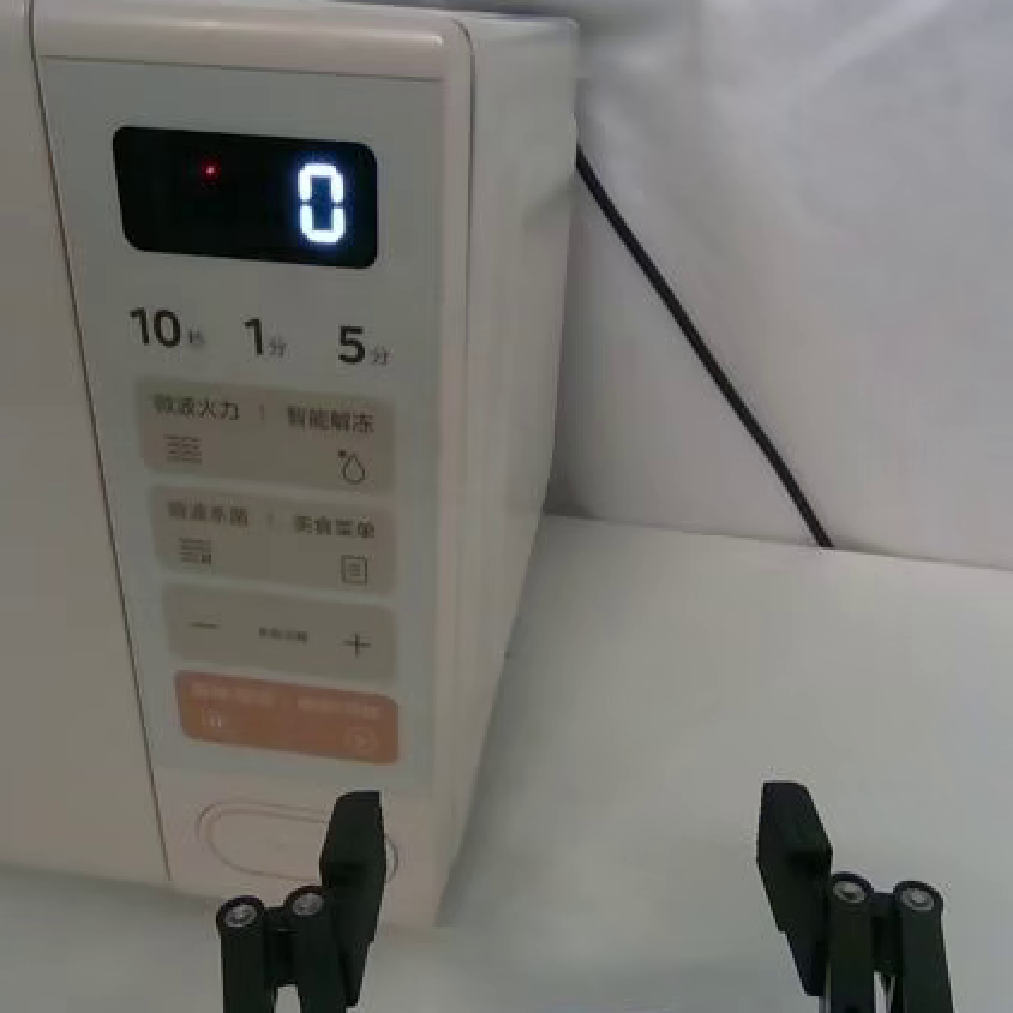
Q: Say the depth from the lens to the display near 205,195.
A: ~18.4 centimetres
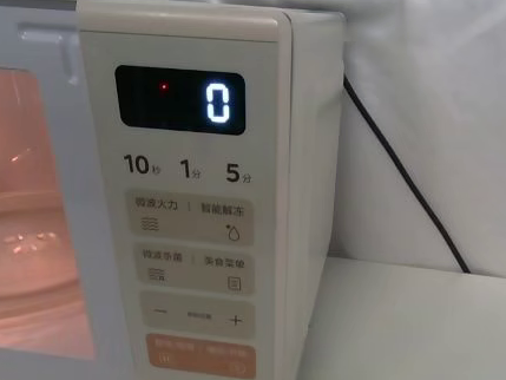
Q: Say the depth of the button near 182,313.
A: ~23.2 centimetres
